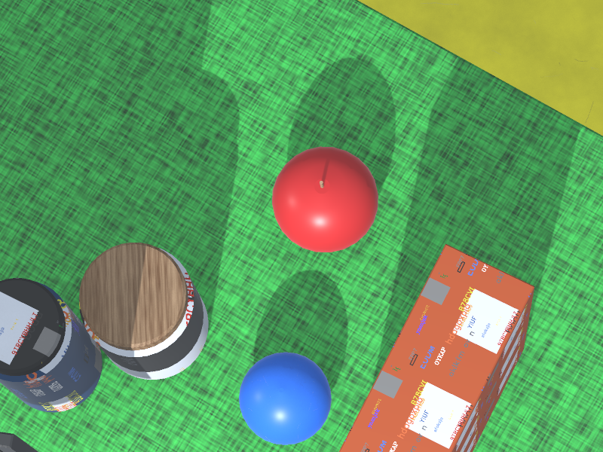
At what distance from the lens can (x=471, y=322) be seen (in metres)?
1.281

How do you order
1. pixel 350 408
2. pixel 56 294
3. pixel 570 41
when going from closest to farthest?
pixel 56 294 → pixel 350 408 → pixel 570 41

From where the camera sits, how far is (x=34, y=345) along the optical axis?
1357 millimetres

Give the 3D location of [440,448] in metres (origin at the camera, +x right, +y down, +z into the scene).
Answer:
(0.087, 0.140, 1.262)

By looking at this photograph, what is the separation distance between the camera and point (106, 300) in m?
1.400

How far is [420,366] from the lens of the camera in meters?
1.276

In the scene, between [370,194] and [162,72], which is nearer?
[370,194]

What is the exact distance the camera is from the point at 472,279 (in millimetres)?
1288

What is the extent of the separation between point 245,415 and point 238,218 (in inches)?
6.52

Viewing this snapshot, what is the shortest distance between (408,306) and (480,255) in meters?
0.067

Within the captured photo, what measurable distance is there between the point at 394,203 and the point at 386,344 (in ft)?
0.356

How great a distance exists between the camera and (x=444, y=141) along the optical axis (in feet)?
5.021

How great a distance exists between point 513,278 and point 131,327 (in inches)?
10.94

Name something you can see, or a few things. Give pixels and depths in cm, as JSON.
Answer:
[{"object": "ball", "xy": [285, 398], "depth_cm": 142.2}]

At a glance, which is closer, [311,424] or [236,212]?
[311,424]

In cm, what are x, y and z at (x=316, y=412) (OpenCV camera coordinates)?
(1.1, 13.3, 143.2)

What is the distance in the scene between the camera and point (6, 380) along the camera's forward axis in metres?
1.373

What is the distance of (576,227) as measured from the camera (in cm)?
150.6
